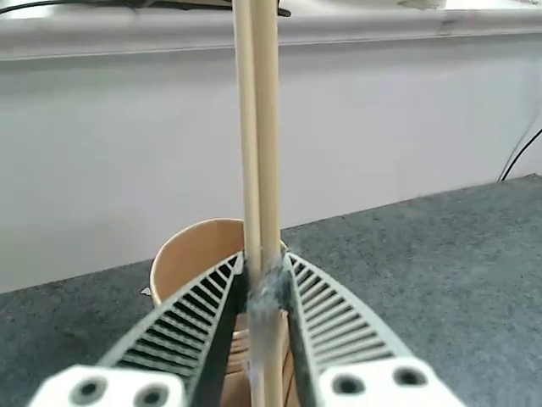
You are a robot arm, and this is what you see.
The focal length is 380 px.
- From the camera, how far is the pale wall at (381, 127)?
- Somewhere near 0.466m.
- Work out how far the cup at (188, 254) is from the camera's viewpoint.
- Roughly 0.228m.
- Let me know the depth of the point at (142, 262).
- Depth: 0.439m.
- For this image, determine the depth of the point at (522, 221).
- 0.534m or so.
